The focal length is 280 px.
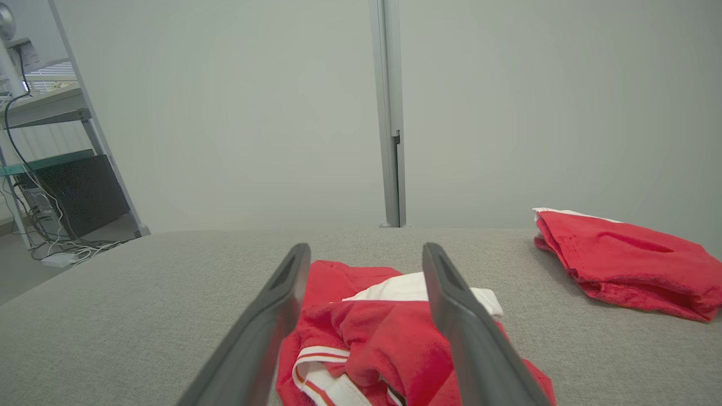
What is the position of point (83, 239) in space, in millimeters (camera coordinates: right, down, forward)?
(-1538, 82, 1501)

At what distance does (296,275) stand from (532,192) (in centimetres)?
74.5

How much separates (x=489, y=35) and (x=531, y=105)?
6.82 inches

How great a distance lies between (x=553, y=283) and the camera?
30.0 cm

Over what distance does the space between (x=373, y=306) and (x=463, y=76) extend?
2.049 feet

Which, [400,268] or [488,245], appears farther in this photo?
[488,245]

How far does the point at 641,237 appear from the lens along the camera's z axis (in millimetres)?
305

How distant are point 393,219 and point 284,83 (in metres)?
0.479

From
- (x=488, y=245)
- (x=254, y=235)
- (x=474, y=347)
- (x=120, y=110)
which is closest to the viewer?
(x=474, y=347)

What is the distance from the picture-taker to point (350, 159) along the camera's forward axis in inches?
30.76

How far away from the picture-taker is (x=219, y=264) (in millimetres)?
413

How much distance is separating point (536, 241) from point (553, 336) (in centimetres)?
17.9

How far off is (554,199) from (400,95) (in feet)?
1.490

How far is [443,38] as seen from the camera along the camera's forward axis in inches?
23.74

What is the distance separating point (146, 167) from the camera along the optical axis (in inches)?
37.59

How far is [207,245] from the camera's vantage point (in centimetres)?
49.5

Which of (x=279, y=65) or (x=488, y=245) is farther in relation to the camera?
(x=279, y=65)

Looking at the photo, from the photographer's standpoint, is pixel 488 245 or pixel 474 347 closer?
pixel 474 347

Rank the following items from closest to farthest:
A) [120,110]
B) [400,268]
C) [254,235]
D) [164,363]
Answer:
1. [164,363]
2. [400,268]
3. [254,235]
4. [120,110]

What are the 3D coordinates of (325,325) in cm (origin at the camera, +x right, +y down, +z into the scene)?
(-2.8, 8.2, 22.8)

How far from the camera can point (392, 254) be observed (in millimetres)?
392

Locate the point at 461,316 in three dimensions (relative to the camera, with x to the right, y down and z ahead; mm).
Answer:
(27, 24, 73)

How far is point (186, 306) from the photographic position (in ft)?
1.063
